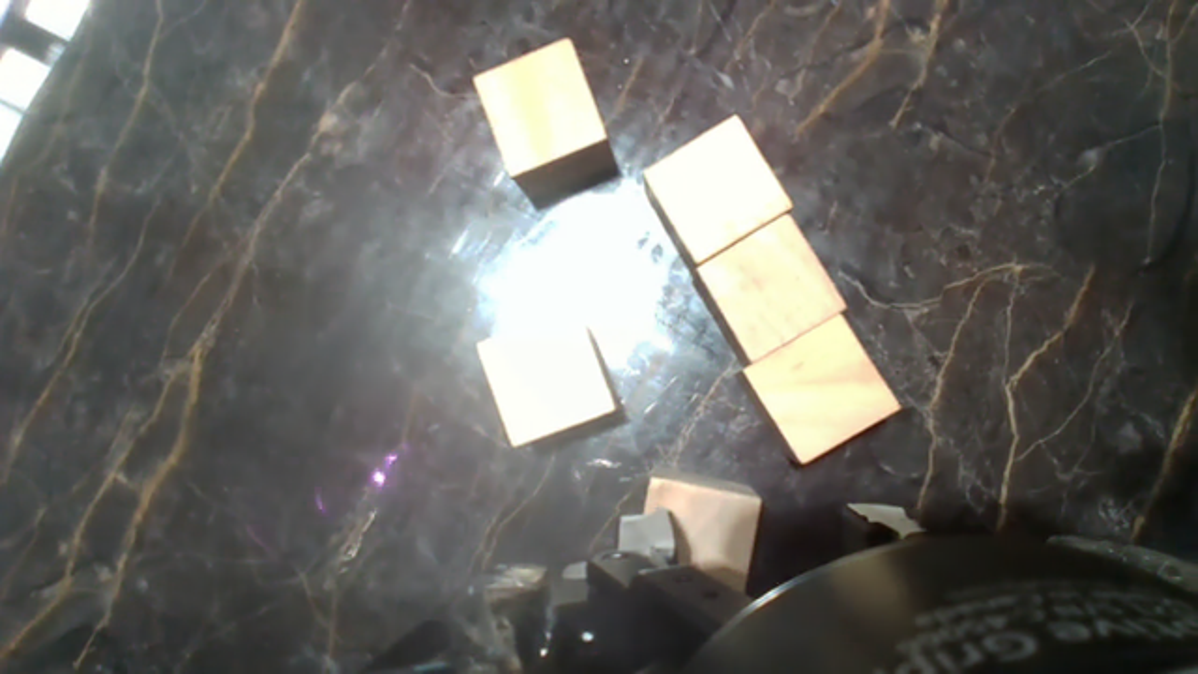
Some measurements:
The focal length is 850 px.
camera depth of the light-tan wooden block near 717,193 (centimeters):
22.9
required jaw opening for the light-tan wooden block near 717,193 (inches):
1.2
